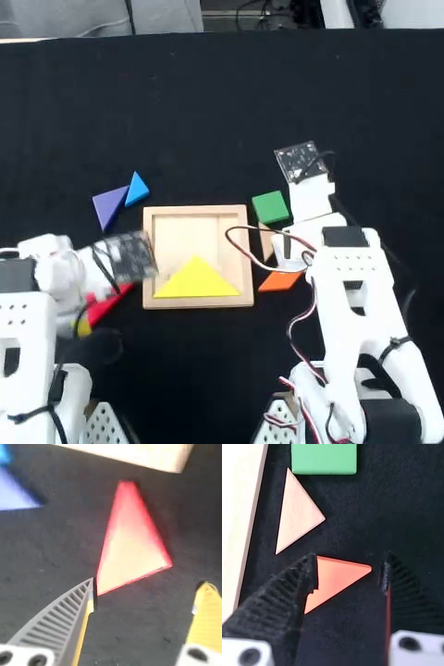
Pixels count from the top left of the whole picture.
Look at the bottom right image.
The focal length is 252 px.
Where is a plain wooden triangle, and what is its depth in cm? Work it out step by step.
Position in the image: (297, 513)
Edge pixels: (281, 510), (324, 516)
Apparent size = sqrt((324 - 281)^2 + (516 - 510)^2) = 43 px
Actual size: about 2.5 cm
Distance = focal length * actual size / apparent size = 252 * 2.5 / 43 = 14.7 cm
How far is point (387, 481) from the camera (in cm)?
15.1
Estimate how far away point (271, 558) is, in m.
0.153
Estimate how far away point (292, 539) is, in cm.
14.5
